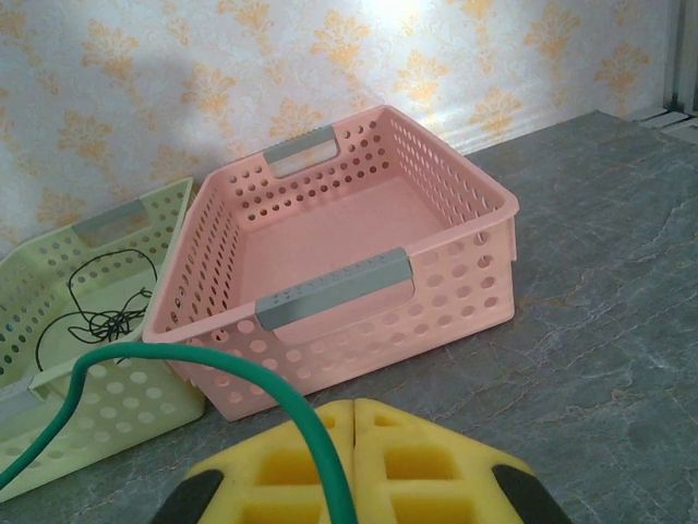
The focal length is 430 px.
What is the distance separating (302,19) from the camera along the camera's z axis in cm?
41.2

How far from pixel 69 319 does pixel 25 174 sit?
16.5 cm

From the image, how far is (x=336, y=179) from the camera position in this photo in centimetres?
47.8

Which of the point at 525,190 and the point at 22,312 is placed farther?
the point at 22,312

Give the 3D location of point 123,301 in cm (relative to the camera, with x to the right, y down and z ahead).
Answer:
(-24.3, 4.6, 44.9)

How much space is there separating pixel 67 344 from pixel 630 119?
0.642 metres

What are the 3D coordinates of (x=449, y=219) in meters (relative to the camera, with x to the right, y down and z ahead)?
(0.078, -0.031, 0.343)

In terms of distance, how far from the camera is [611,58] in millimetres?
458

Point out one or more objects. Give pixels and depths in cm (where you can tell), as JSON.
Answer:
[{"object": "pink basket", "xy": [339, 286], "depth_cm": 20.8}, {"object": "green cord", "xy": [274, 386]}]

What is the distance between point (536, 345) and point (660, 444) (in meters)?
0.074

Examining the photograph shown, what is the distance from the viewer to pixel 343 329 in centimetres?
23.6

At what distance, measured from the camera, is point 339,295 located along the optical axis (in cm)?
21.0

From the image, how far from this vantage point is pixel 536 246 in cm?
31.6

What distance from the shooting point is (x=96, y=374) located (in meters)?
0.235

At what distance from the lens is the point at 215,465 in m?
0.066

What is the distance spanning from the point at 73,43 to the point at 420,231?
1.228 feet

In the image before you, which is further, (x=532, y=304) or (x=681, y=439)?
(x=532, y=304)

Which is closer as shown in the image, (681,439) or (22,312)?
(681,439)
